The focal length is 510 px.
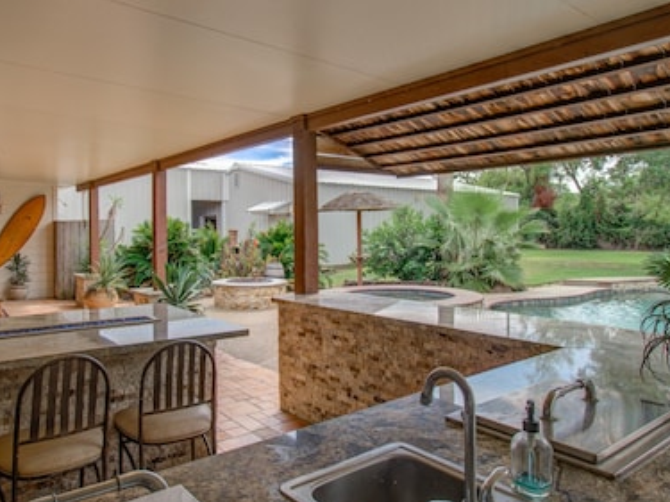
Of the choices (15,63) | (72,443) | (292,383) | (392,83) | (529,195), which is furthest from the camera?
(529,195)

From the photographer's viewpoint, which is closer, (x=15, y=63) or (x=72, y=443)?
(x=72, y=443)

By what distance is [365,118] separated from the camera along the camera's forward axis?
3906 mm

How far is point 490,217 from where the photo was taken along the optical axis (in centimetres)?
946

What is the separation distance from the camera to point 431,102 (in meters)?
3.60

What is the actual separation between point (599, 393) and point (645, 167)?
11.1 meters

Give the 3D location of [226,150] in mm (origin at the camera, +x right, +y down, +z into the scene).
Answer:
(-1176, -1070, 5323)

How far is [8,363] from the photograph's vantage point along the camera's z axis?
2.12 m

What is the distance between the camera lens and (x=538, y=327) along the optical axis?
317 cm

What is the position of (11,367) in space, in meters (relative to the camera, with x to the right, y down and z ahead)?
(-1.41, 0.51, 2.12)

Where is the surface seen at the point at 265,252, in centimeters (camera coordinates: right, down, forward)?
(-160, 3, 1134)

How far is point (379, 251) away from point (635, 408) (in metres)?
8.81

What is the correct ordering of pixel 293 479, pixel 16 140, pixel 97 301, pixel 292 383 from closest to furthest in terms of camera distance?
pixel 293 479 < pixel 292 383 < pixel 16 140 < pixel 97 301

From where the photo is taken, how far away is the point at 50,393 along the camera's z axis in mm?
1905

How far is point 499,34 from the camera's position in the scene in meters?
2.64

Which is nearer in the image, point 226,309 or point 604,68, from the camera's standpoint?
point 604,68

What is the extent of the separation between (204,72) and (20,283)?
326 inches

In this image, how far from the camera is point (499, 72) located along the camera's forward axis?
118 inches

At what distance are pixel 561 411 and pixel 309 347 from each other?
251 centimetres

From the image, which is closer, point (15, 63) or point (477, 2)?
point (477, 2)

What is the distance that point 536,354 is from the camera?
2765 millimetres

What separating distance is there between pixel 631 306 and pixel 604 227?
435 cm

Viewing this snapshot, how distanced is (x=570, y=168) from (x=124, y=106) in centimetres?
1412
